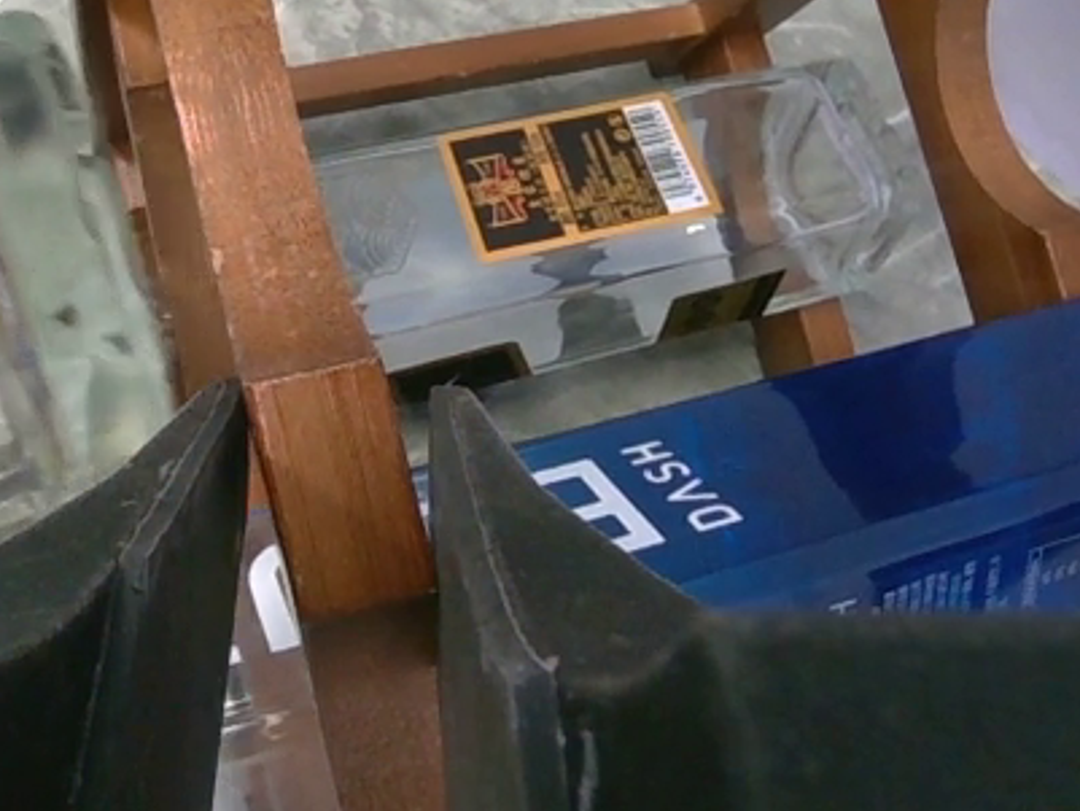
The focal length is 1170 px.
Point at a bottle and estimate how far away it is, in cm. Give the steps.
Position in the image: (575, 233)
Opposite edges: (593, 105), (640, 346)
Apparent size = √((640 - 593)² + (346 - 105)²) = 246 px
Actual size ≈ 7.2 cm
Depth = focal length × actual size / apparent size = 1170 × 7.2 / 246 = 34.2 cm
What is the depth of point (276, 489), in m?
0.126
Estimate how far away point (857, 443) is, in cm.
22.0
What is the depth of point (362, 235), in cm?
32.3
